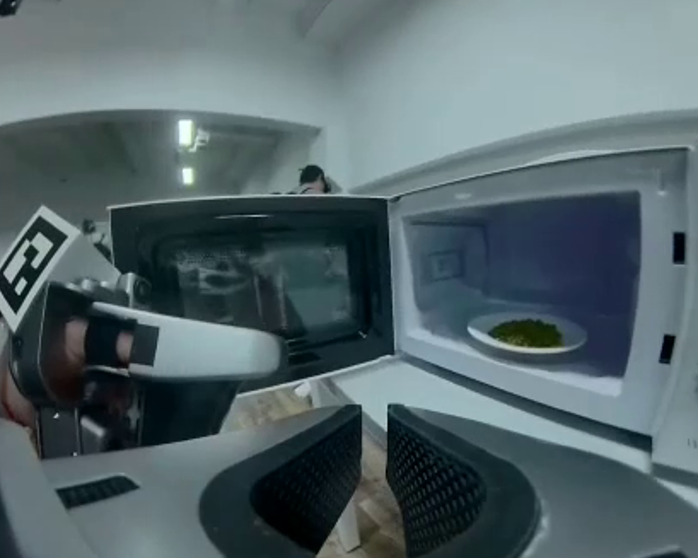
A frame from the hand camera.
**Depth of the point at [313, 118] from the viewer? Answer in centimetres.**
226.4 cm

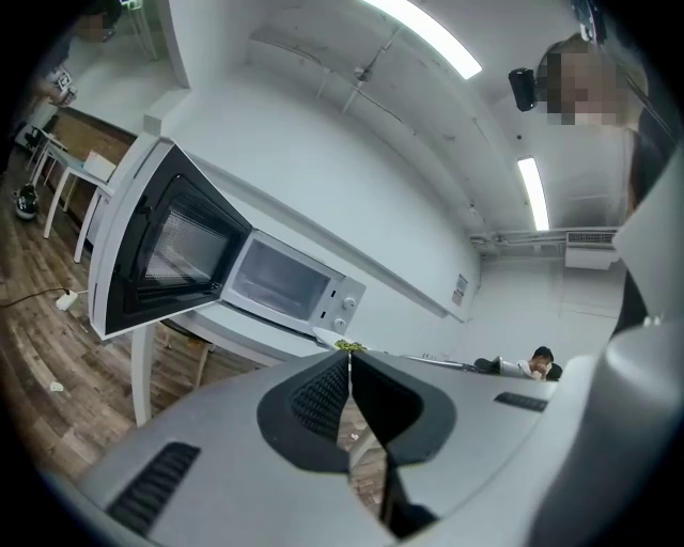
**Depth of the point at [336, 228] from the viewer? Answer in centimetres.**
170.4 cm

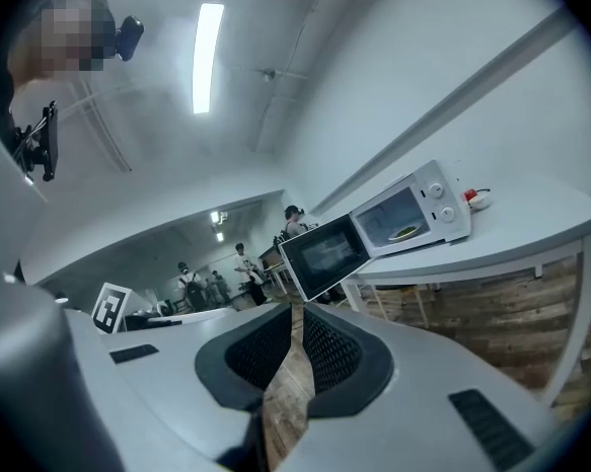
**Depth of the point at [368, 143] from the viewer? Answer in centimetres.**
144.1 cm

